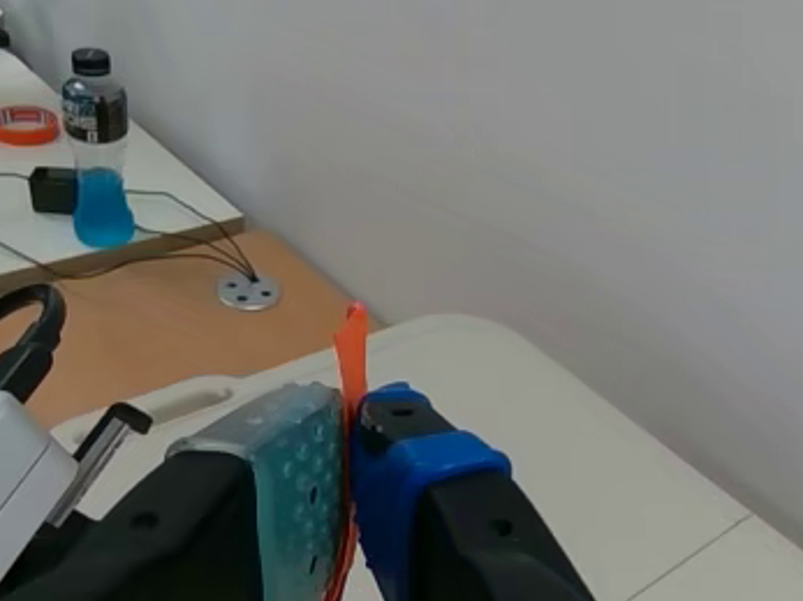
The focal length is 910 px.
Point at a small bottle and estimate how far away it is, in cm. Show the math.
Pixel: (96, 116)
Edges: (92, 49), (102, 245)
Size in the image = sqrt((102 - 92)^2 + (245 - 49)^2) = 196 px
True size: about 22.4 cm
Distance = focal length * true size / size in the image = 910 * 22.4 / 196 = 104.0 cm
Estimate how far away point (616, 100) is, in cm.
71.6
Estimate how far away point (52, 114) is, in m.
1.283
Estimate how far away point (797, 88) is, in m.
0.607
